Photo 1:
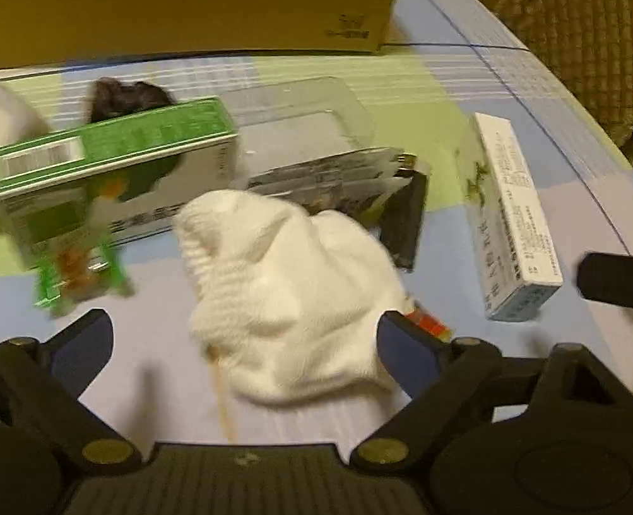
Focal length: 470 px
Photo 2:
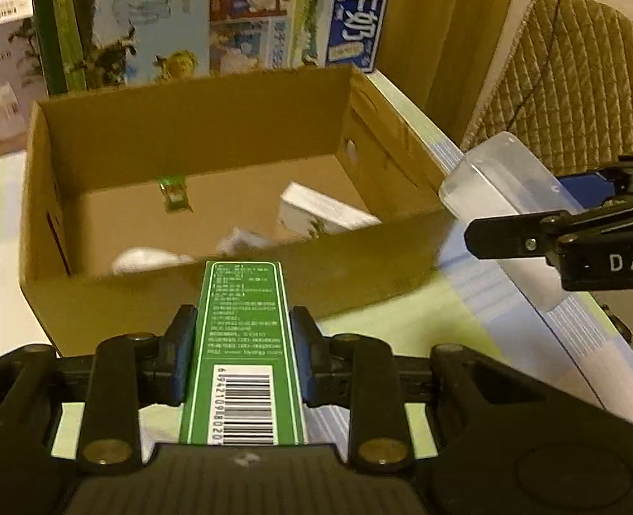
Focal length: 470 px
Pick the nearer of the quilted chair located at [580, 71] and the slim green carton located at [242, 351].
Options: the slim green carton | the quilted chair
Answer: the slim green carton
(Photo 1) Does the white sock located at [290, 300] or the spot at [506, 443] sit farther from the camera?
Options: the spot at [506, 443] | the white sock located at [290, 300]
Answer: the white sock located at [290, 300]
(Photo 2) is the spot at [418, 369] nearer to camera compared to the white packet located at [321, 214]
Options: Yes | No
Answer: Yes
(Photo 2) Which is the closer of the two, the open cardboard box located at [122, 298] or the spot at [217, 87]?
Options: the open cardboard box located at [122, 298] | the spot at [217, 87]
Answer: the open cardboard box located at [122, 298]
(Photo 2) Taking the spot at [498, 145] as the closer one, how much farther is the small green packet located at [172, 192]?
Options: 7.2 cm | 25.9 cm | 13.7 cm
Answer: 25.9 cm
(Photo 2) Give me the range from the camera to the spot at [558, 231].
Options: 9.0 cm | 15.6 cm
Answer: 15.6 cm
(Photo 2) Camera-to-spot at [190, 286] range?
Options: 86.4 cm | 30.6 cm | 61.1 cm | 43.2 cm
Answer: 30.6 cm
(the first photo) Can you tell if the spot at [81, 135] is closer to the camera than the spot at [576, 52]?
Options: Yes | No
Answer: Yes
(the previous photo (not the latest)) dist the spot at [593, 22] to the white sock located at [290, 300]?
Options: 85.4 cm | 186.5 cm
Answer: 85.4 cm
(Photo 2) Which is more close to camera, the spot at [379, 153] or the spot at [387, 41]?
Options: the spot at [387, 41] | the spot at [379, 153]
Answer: the spot at [379, 153]
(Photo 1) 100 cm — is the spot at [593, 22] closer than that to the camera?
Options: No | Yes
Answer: Yes
